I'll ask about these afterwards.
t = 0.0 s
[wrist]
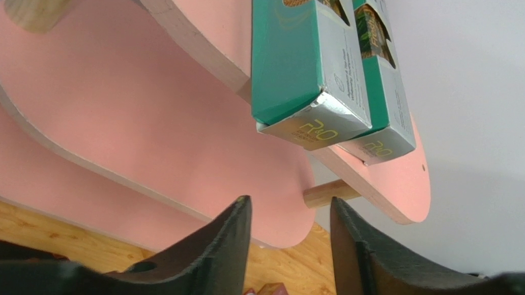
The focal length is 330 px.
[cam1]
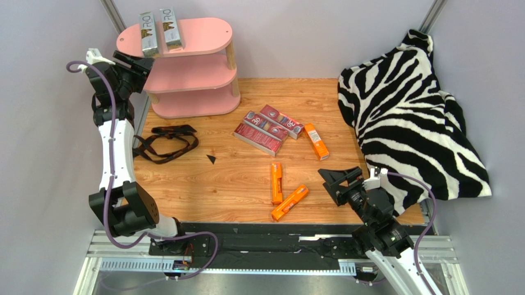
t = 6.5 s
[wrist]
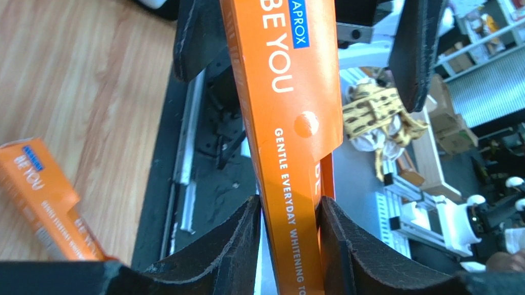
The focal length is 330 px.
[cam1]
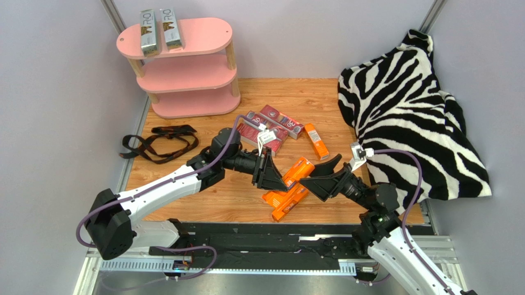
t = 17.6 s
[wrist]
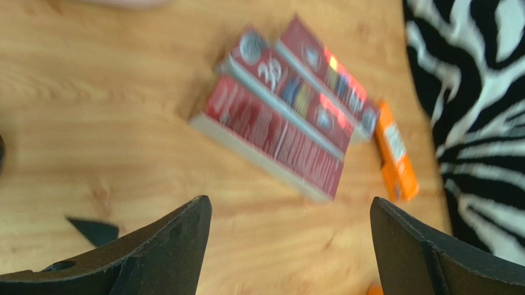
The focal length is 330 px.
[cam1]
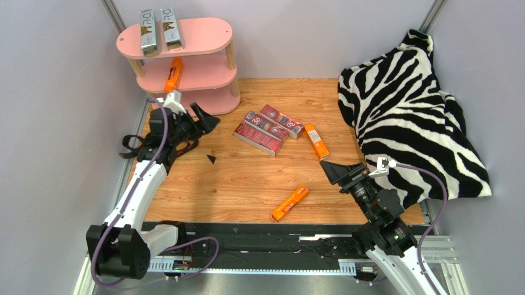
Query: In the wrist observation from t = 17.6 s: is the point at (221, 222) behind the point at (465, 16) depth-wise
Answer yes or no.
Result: No
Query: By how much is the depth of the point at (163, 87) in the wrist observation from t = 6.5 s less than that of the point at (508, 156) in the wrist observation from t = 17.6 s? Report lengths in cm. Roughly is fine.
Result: 10
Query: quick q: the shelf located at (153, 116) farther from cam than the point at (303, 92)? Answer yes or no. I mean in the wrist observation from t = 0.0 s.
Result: Yes
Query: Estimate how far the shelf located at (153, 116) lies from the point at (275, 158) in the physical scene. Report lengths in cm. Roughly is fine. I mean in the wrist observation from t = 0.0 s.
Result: 18
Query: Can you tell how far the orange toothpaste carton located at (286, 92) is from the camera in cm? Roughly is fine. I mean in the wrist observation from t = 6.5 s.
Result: 11
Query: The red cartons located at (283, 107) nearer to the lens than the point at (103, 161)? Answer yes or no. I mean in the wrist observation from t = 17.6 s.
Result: No
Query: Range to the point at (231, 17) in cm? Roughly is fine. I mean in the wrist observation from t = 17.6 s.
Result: 42
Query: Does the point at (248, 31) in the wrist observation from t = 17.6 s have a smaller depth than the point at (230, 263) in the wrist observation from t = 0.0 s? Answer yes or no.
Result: No
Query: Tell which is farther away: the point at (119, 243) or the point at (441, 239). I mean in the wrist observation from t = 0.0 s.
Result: point at (441, 239)
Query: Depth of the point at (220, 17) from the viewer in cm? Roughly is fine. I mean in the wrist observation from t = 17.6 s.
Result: 41
